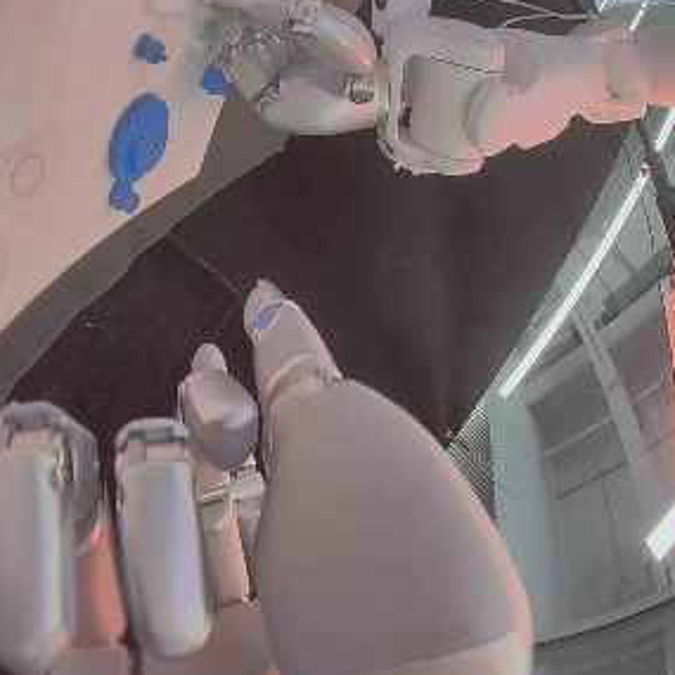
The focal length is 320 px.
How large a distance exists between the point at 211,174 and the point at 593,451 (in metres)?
3.26

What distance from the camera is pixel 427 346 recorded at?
1.24 m

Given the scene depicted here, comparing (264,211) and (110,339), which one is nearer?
(110,339)

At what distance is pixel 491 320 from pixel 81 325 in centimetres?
138.0

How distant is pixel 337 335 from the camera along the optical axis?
1156 millimetres

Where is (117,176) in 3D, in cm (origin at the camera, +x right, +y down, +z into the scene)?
(-16.5, -10.7, 20.4)

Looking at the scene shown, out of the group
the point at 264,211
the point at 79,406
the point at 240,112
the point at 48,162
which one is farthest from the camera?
the point at 264,211

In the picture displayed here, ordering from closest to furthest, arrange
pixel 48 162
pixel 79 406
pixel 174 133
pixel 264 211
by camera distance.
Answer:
1. pixel 48 162
2. pixel 174 133
3. pixel 79 406
4. pixel 264 211

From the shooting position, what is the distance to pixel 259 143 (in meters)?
0.56

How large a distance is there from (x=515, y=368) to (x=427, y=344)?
63.14 inches

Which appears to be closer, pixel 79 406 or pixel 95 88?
pixel 95 88

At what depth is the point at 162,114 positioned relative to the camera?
0.21m

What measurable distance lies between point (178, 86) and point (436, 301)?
108.2 cm

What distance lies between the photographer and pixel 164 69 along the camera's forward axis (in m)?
0.20

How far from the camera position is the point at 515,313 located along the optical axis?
1247 millimetres

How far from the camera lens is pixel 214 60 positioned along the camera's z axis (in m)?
0.25

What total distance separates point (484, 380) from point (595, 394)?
6.665 feet

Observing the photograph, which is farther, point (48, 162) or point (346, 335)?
point (346, 335)

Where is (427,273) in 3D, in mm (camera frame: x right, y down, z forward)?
(325, -190, 1146)

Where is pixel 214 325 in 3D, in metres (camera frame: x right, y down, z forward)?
(-0.343, -0.033, 0.860)

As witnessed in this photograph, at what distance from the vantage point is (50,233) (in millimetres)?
167

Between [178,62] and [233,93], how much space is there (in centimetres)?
13.8

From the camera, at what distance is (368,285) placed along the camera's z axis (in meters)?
1.13
